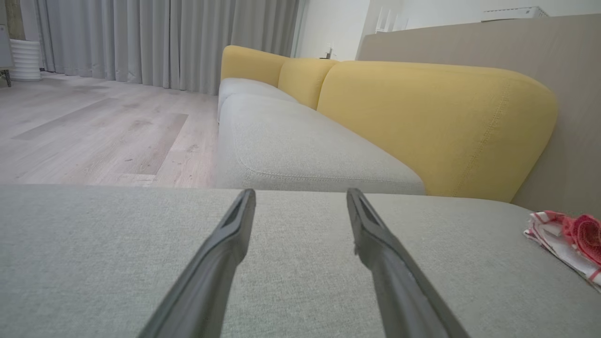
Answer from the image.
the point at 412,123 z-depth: 77.7 centimeters.
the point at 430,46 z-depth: 108.2 centimeters.
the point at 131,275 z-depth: 16.4 centimeters.
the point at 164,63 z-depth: 282.6 centimeters.
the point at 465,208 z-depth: 42.4 centimeters.
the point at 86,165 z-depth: 94.6 centimeters.
